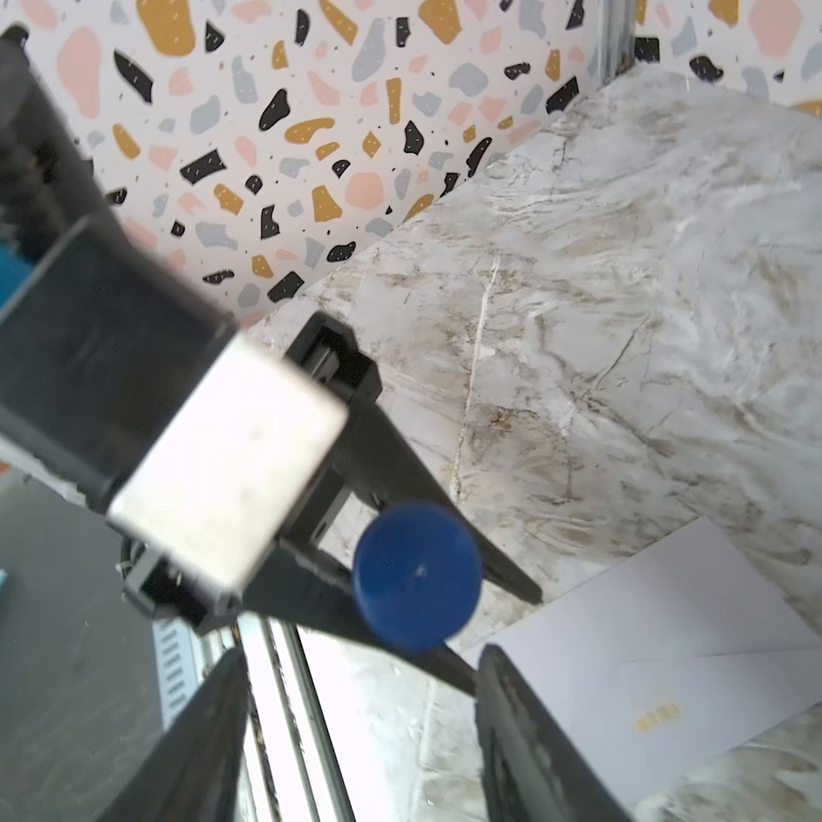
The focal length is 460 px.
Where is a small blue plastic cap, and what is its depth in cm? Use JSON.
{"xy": [416, 555], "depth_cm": 8.8}
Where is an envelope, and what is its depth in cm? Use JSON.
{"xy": [671, 657], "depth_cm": 30.5}
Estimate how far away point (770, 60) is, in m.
0.524
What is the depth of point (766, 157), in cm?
48.5
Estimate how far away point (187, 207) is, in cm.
59.1
